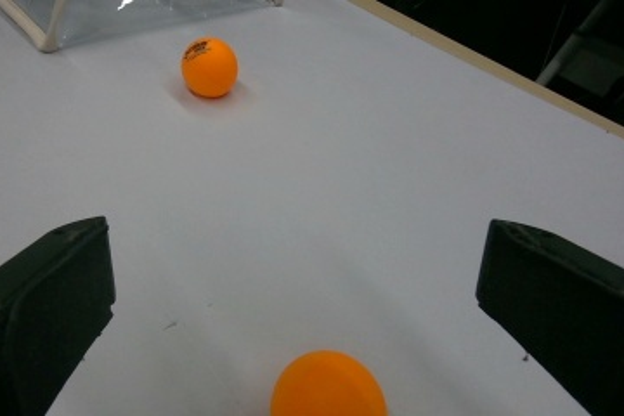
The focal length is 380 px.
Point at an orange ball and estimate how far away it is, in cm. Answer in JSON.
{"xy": [208, 59], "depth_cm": 25.0}
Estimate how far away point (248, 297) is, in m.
0.178
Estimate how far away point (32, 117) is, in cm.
23.6
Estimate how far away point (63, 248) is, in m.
0.070
